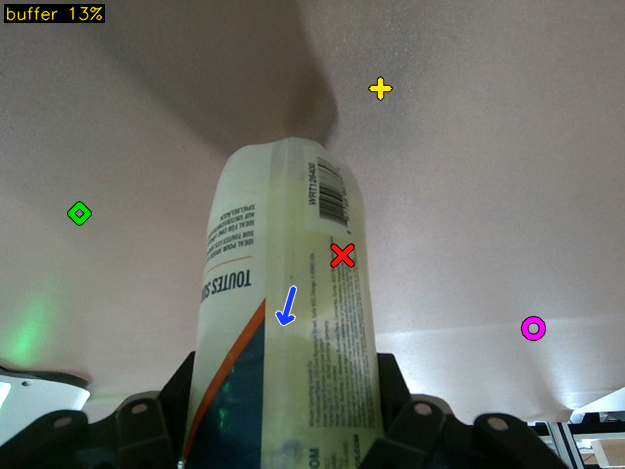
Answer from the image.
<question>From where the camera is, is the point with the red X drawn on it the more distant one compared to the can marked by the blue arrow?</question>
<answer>Yep</answer>
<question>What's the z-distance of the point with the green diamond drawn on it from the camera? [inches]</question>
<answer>9.9 inches</answer>
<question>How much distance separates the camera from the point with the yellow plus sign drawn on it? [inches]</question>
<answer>7.2 inches</answer>
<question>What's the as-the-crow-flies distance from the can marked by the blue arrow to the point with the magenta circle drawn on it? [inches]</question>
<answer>17.5 inches</answer>
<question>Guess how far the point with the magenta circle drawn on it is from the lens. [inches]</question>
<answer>17.8 inches</answer>
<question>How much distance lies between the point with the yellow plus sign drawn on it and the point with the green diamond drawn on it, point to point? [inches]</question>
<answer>8.3 inches</answer>
